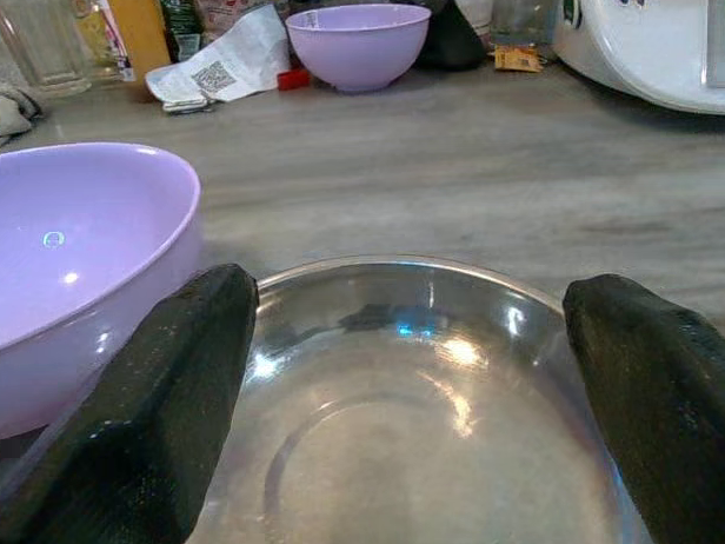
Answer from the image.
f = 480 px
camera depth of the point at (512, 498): 13.6 centimeters
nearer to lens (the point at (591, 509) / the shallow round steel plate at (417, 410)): the point at (591, 509)
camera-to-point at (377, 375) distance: 17.0 centimeters
